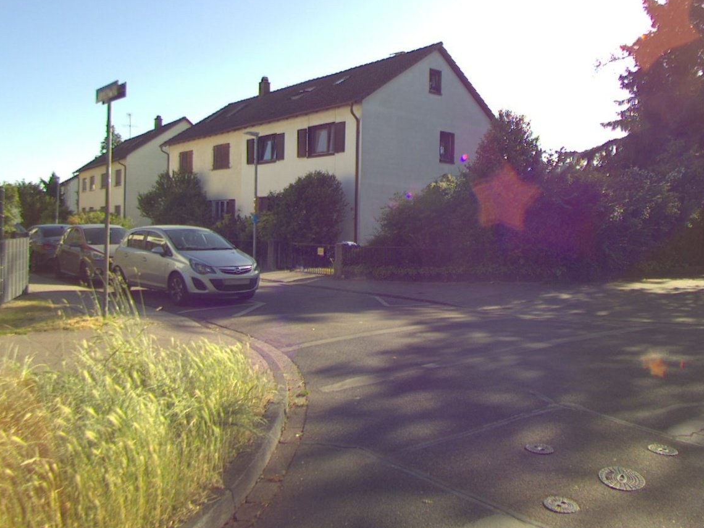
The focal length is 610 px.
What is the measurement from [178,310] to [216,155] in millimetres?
22403

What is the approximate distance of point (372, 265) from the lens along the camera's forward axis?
17.4 m

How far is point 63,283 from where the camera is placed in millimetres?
14452

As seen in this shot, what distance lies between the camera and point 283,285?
51.8 feet

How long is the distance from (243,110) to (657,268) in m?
22.1

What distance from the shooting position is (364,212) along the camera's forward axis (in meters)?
23.6

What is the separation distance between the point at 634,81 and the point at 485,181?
15.2m

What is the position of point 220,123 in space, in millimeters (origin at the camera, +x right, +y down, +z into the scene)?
(-7115, -7318, 32672)

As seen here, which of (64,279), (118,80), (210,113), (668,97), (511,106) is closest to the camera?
(118,80)

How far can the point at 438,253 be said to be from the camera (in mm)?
16899

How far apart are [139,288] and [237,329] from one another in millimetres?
5994

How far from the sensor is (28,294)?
1161 centimetres

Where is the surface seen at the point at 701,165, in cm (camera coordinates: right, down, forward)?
(1320, -360, 2311)

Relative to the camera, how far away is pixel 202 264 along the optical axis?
1156cm

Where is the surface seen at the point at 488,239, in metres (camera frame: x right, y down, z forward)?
(3.65, -0.65, 16.49)

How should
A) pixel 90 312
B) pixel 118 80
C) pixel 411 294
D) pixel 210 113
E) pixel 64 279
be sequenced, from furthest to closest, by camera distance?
1. pixel 210 113
2. pixel 64 279
3. pixel 411 294
4. pixel 90 312
5. pixel 118 80

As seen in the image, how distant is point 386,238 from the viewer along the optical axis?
59.0 ft

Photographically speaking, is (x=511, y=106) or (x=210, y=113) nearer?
(x=511, y=106)

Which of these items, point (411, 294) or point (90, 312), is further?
point (411, 294)

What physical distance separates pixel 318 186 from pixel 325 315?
42.0ft

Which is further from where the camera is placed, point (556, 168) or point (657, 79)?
point (657, 79)

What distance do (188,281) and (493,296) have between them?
21.9 ft

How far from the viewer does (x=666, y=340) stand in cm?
841
